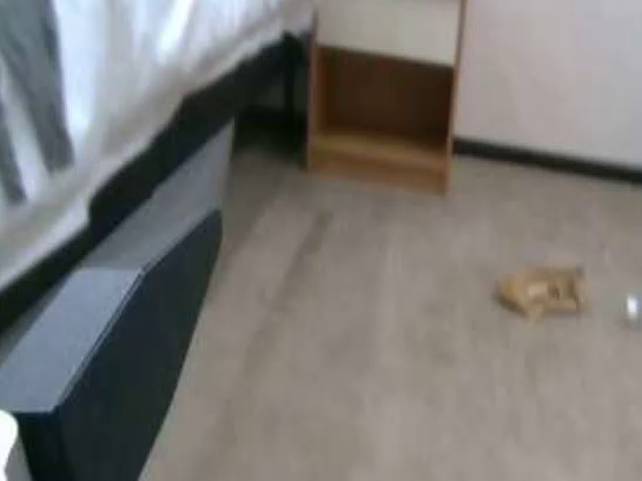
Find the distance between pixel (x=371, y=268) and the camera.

1.22 metres.

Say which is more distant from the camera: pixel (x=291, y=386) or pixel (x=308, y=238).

Pixel (x=308, y=238).

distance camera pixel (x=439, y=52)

1.45 metres.

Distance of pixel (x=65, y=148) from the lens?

0.53 metres.

